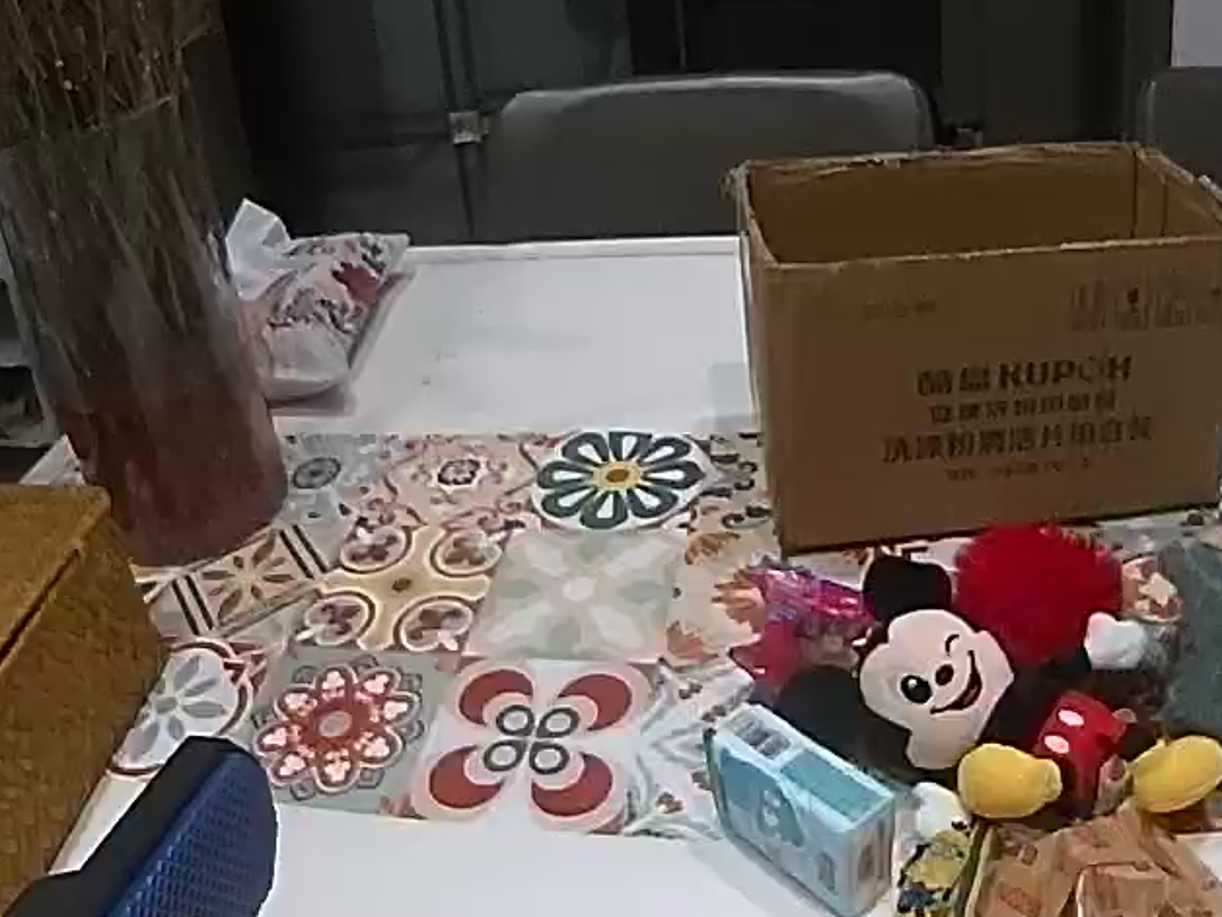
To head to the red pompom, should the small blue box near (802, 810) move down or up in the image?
up
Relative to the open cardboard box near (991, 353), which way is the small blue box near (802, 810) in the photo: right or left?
left
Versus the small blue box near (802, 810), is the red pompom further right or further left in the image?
right
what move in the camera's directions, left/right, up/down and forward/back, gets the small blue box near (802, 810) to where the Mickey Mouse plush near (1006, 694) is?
right by 8.0 cm, then up by 2.7 cm, then forward by 5.3 cm
